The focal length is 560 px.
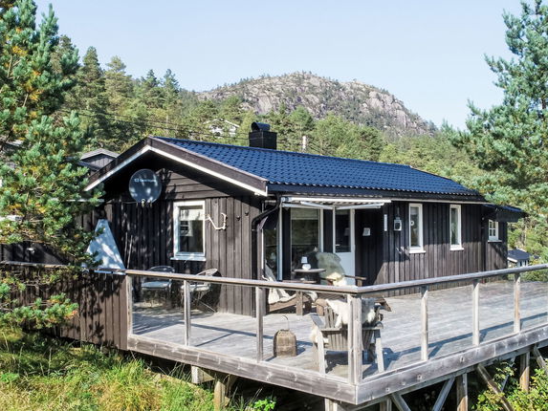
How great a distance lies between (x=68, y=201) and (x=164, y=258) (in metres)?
3.29

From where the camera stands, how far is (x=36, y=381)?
7.52 meters

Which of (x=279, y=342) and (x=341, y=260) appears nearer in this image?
(x=279, y=342)

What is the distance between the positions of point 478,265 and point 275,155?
6.17 m

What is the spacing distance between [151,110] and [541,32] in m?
49.0

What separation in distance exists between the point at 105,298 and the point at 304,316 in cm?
292

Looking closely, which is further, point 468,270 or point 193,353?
point 468,270

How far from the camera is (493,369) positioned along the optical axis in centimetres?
815

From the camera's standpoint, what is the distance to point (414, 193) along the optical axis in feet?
39.0

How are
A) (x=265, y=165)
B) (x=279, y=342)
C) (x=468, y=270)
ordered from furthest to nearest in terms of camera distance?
(x=468, y=270) → (x=265, y=165) → (x=279, y=342)

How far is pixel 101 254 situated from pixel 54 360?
340 cm

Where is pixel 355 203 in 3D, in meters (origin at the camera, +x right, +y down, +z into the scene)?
(1.51, -0.04, 10.43)

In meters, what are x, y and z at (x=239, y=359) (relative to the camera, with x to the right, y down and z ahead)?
(-0.39, 1.75, 6.43)

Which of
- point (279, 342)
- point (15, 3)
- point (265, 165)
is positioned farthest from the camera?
point (265, 165)

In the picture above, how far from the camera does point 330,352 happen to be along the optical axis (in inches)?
234

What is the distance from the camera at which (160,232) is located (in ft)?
35.6

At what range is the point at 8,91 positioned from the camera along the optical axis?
733 centimetres

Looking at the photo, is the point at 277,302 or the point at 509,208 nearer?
the point at 277,302

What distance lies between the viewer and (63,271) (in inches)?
345

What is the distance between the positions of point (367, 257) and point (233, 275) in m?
3.44

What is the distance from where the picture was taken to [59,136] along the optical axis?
718 cm

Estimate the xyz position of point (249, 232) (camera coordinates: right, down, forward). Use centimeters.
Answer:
(-40, 45, 927)

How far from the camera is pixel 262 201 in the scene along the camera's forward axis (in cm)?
910
